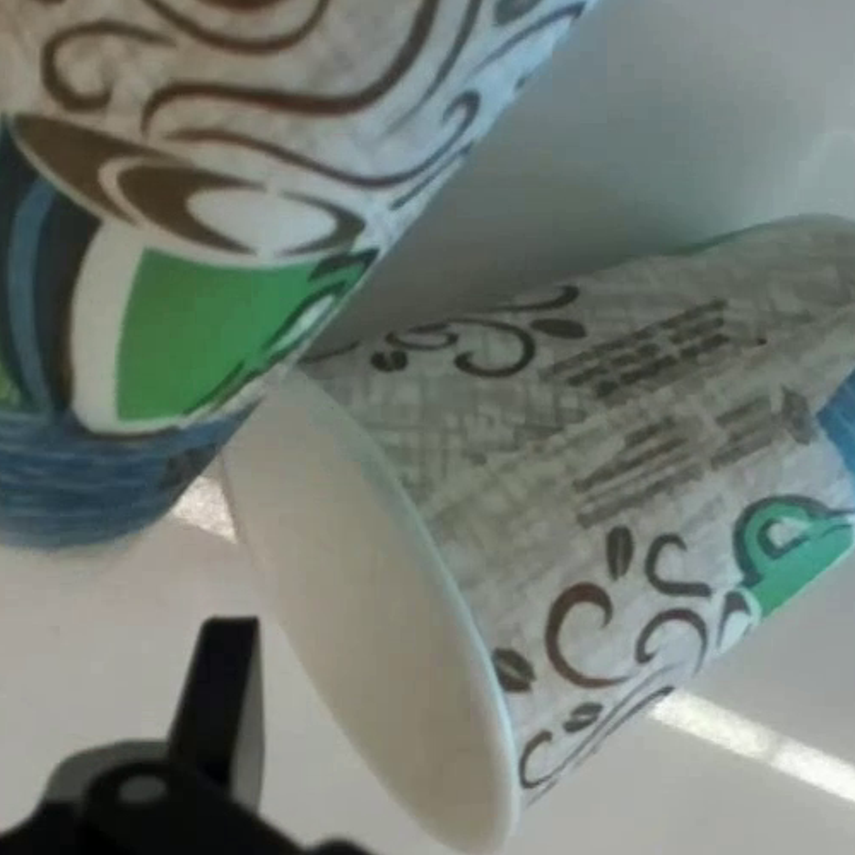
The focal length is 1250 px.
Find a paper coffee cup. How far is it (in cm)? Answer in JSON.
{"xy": [554, 479], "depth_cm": 17.8}
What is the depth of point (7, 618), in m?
0.236
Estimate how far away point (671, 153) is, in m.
0.247
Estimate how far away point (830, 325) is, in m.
0.206
